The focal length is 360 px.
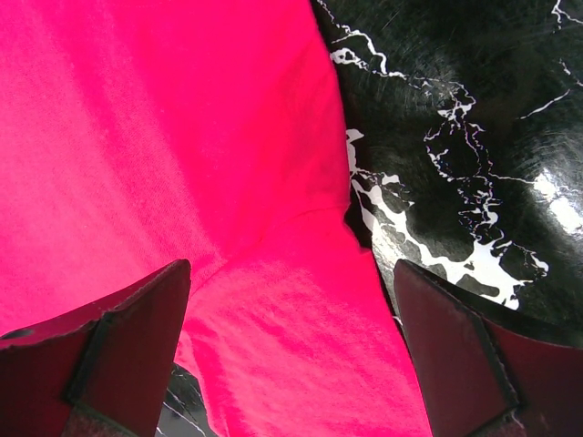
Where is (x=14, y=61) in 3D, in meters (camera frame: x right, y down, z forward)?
(-0.185, -0.106, 0.233)

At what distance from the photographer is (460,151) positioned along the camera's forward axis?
0.143m

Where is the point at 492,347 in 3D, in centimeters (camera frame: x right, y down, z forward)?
(4.3, 2.7, 7.6)

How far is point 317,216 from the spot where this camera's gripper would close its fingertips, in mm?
39

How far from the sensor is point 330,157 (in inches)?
6.54

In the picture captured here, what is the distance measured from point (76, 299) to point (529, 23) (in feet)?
1.183

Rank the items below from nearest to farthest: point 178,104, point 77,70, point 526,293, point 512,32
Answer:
point 512,32, point 526,293, point 178,104, point 77,70

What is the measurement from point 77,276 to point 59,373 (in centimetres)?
26.9

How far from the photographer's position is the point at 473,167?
14.3 cm

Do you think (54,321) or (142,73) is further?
(142,73)

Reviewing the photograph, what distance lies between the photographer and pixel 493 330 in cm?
7.7

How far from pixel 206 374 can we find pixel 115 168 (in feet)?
0.508

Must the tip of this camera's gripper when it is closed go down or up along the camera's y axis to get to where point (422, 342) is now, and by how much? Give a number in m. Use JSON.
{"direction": "down", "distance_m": 0.021}

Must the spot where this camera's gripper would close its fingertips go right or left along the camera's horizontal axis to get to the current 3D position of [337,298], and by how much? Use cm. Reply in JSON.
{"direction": "right", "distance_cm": 2.4}

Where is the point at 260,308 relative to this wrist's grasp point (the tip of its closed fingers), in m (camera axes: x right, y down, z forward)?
(-0.019, 0.032, 0.066)

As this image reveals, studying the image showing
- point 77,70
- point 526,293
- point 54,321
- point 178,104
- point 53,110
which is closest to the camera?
point 54,321

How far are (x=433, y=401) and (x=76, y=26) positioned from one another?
0.823 feet

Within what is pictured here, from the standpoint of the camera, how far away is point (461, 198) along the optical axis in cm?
14.9

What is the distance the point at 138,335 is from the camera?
0.100 meters

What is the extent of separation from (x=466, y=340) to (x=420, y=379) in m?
0.041

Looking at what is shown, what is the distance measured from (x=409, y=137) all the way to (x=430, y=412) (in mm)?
103

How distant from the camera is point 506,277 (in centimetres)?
15.2

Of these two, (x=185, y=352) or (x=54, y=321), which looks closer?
(x=54, y=321)

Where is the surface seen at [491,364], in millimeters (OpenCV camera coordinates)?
(42, 31, 76)

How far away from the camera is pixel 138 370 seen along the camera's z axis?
0.100 metres

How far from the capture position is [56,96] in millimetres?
228

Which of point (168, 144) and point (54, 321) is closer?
point (54, 321)
